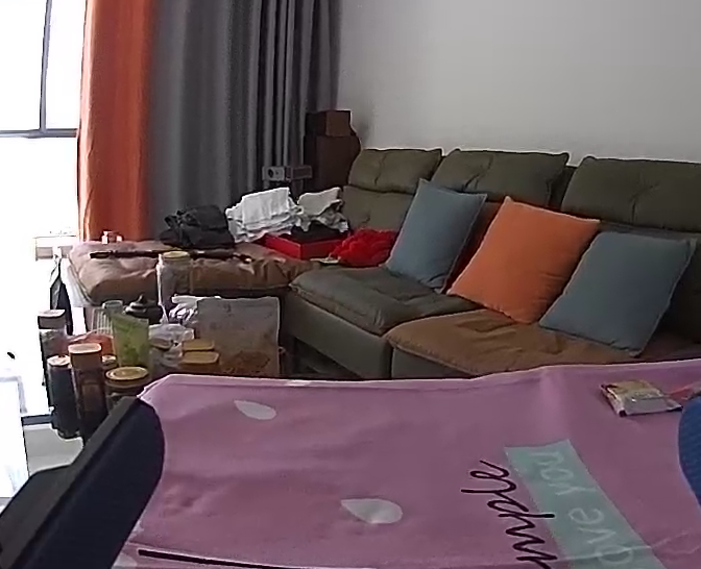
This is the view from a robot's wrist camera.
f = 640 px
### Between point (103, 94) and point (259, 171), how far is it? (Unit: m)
1.110 meters

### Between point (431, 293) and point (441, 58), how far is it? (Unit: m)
1.504 meters

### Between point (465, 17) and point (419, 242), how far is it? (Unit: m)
1.266 meters

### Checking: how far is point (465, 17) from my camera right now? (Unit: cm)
295.9 centimeters

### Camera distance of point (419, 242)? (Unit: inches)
99.9 inches

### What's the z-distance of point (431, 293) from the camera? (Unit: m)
2.276 meters

